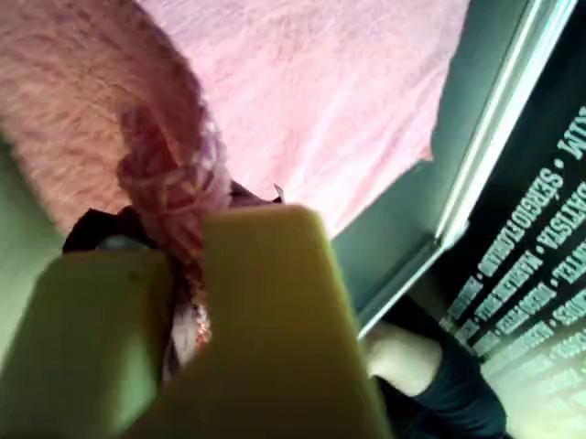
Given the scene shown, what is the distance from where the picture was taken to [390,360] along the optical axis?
0.850 meters

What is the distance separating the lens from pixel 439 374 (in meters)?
0.886

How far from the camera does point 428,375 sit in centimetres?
87.5

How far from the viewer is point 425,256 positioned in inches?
27.64

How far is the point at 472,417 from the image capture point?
0.896m

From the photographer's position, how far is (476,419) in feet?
2.947
